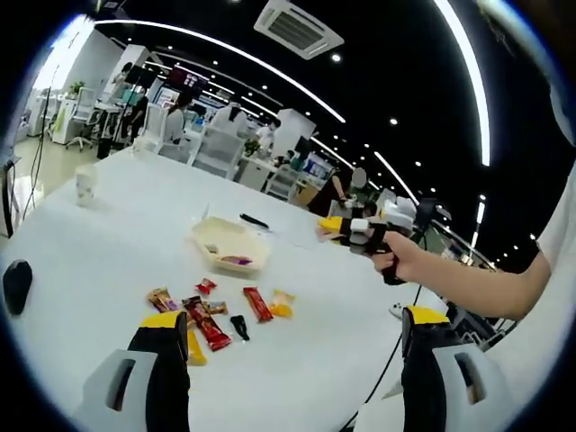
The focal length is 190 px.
<question>The spot at [193, 222] vs the spot at [391, 167]: is the first one farther from the camera?</question>
<answer>No</answer>
<question>which of the spot at [330, 60] and the spot at [154, 89] does the camera see from farther away</question>
<answer>spot at [154, 89]</answer>
<question>Along the viewing direction, how far away is the spot at [258, 103] (cm)? No need to be exact. Digits only.</question>
<answer>514</answer>
<question>How far is the spot at [238, 129] to the spot at [391, 167] (cm)? No need to be exact. Digits only.</question>
<answer>446</answer>
<question>Let me know the depth of the spot at [287, 311]. (in cm) No need to be exact. Digits only.</question>
<answer>37</answer>
